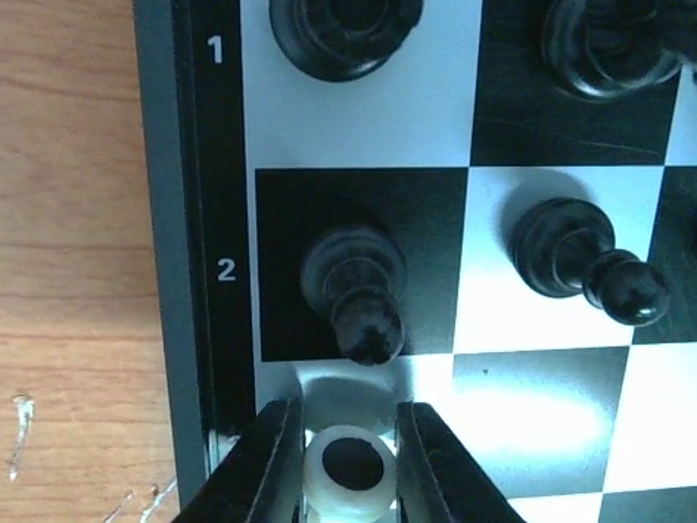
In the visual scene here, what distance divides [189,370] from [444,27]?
64mm

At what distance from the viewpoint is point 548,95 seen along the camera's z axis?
83 millimetres

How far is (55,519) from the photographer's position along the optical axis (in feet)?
0.390

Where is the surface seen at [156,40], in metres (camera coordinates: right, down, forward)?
(-0.025, -0.029, 0.074)

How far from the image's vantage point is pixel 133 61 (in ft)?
0.292

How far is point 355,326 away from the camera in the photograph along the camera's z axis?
0.069m

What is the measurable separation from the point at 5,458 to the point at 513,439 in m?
0.096

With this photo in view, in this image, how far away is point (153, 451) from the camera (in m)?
0.116

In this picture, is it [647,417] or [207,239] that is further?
[647,417]

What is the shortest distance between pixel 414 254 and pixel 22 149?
0.065 meters

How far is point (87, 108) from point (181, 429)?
5.5 centimetres

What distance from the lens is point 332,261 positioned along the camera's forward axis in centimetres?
8.1

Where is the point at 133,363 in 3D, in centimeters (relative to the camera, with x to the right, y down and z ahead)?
(-4.0, 1.9, 10.8)

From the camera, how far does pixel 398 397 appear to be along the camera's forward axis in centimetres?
9.9

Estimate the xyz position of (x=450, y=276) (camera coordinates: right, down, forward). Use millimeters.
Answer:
(16, 2, 91)

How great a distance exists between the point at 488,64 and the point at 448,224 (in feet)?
0.079

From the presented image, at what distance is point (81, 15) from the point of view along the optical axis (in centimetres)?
8.6

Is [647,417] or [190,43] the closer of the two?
[190,43]

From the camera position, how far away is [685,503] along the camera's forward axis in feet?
0.378

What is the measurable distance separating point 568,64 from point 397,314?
41 millimetres
